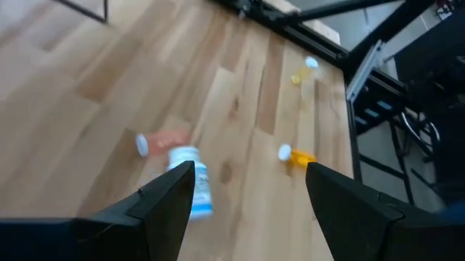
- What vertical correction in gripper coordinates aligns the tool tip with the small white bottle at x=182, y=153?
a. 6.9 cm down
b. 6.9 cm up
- a
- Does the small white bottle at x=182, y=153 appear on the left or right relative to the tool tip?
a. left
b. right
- a
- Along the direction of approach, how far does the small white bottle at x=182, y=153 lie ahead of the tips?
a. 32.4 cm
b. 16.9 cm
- b
